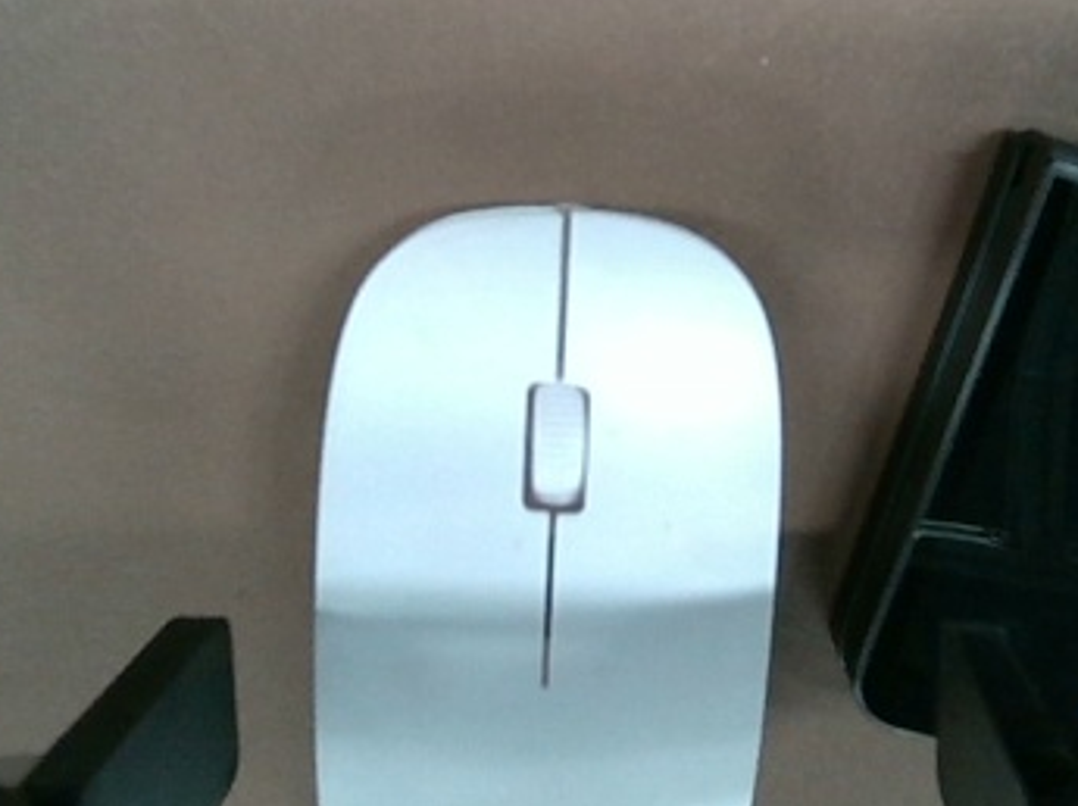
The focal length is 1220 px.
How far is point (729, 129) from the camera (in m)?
0.157
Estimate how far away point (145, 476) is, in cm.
16.2
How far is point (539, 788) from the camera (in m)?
0.151
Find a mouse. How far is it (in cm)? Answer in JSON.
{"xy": [551, 435], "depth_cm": 14.1}
